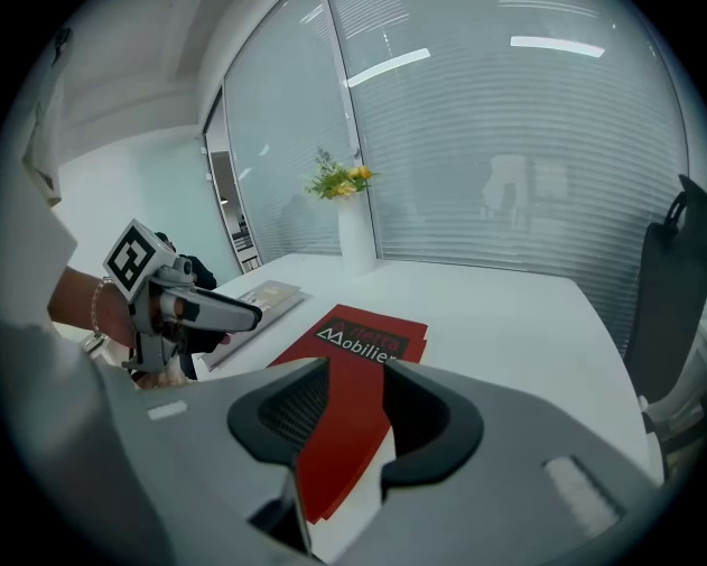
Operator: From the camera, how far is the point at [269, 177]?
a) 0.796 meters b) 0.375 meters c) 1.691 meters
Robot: a
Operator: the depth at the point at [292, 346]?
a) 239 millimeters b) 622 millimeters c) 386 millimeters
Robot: a
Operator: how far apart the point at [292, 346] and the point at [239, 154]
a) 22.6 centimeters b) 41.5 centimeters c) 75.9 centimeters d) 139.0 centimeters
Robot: d
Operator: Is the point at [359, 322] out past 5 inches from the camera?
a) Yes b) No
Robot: a
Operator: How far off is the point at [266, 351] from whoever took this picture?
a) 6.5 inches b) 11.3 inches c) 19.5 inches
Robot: b
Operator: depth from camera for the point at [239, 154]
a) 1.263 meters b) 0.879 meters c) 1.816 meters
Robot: b
